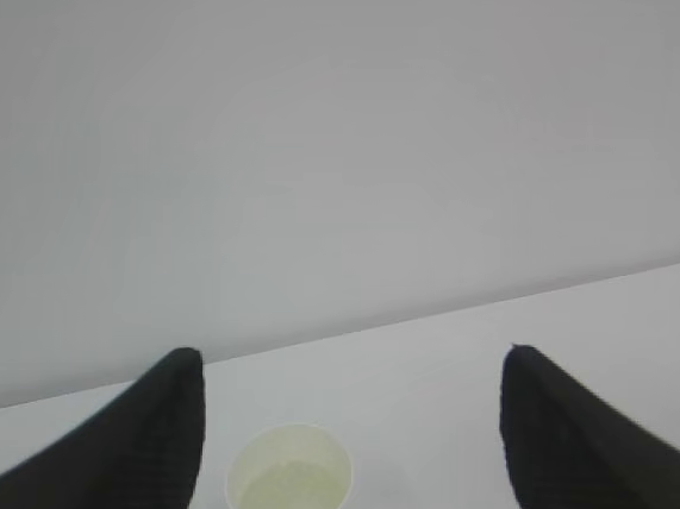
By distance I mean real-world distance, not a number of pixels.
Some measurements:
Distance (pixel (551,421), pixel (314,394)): 16.8 in
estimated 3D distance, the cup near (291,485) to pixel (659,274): 20.2 in
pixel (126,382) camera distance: 21.9 in
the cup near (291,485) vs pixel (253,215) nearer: the cup near (291,485)
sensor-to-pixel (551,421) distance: 3.7 in
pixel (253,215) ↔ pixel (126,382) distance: 8.0 in
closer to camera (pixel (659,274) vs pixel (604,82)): pixel (604,82)
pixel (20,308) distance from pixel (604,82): 21.4 in
